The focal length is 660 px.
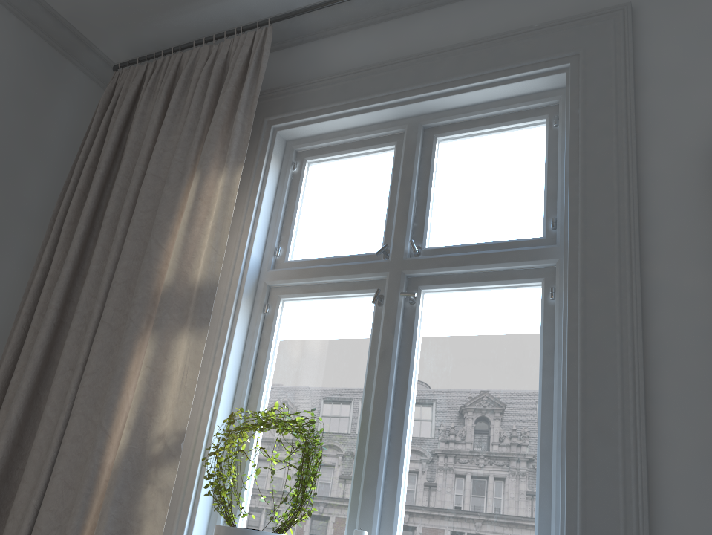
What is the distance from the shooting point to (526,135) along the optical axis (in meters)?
2.11

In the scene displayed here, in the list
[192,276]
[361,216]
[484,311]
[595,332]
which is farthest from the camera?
[361,216]

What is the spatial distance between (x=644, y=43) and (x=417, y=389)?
1.19m

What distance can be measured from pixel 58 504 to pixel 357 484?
844 mm

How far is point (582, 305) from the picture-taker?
164 cm

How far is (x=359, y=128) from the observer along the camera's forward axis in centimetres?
238

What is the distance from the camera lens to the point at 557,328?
1.75 meters

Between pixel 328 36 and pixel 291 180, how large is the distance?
1.93 ft

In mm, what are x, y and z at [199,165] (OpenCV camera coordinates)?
(-518, -337, 2184)

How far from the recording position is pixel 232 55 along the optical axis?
2.43 metres

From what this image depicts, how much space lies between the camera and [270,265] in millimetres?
2309

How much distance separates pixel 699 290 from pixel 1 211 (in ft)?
7.95

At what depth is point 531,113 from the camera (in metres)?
2.10

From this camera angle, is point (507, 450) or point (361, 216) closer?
point (507, 450)

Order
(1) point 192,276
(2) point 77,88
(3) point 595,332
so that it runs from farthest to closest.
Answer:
(2) point 77,88 → (1) point 192,276 → (3) point 595,332

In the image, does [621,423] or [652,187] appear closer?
[621,423]

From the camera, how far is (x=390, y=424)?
1870mm

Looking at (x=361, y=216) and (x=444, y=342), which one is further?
(x=361, y=216)

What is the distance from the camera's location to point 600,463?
1.47m

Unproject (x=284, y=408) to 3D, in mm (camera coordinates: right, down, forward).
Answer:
(-210, 415, 1931)

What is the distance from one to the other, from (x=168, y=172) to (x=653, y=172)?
1.49 metres

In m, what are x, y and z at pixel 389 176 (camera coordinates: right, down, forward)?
(0.12, -0.32, 2.29)

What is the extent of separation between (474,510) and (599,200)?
2.87 ft
